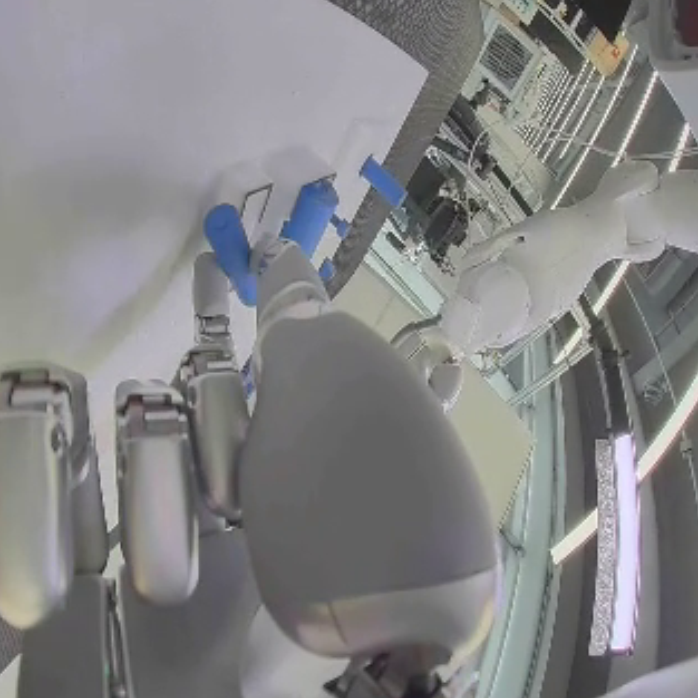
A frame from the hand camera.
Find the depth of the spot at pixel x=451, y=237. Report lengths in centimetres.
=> 179.1
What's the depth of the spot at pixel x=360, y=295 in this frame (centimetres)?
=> 134.0
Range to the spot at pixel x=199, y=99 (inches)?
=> 2.9
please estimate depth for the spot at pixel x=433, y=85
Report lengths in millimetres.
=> 328
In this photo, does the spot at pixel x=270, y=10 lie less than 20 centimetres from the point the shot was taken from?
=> yes
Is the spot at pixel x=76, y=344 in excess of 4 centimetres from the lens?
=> yes
